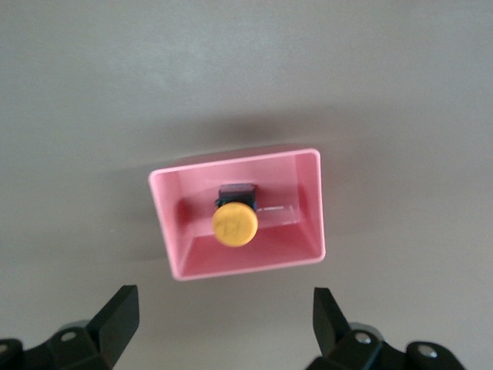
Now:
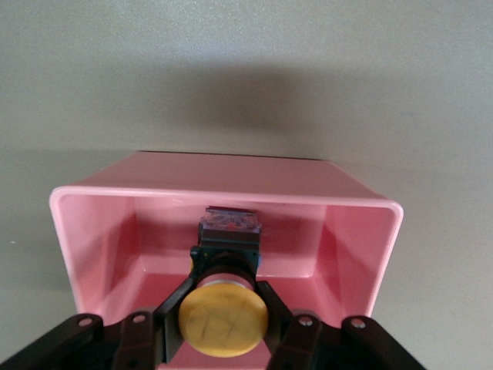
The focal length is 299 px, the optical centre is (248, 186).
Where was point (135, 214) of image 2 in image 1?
[183, 200]
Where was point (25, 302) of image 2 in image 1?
[122, 272]
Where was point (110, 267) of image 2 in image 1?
[177, 224]
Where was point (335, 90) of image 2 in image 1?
[284, 103]
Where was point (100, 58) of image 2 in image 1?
[154, 111]
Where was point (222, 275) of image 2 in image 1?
[237, 205]
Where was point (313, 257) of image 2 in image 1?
[298, 209]
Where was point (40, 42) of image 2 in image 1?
[123, 110]
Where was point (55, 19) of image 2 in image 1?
[130, 97]
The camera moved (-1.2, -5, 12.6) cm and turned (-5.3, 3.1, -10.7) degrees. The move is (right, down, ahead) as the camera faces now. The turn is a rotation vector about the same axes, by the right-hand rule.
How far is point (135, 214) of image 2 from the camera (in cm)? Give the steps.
Same point in image 1: (183, 200)
Lens distortion: small
With the camera's turn undone = (183, 200) rotated by (5.3, -3.1, 10.7) degrees = (167, 158)
Parallax in y = 158 - 214 = -56 px
Pixels from centre = 158 - 186 = -28 px
Depth = (focal length * move down - pixels from centre * move ahead) / parallax = (299 * (-5) - (-28) * 12.6) / (-56) = (-1495 - (-352.8)) / (-56) = -1142.2 / (-56) = 20.4 cm
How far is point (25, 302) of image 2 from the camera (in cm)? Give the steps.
Same point in image 1: (122, 272)
Lens distortion: small
With the camera's turn undone = (122, 272) rotated by (5.3, -3.1, 10.7) degrees = (94, 218)
Parallax in y = 218 - 302 = -84 px
Pixels from centre = 218 - 186 = 32 px
Depth = (focal length * move down - pixels from centre * move ahead) / parallax = (299 * (-5) - 32 * 12.6) / (-84) = (-1495 - 403.2) / (-84) = -1898.2 / (-84) = 22.6 cm
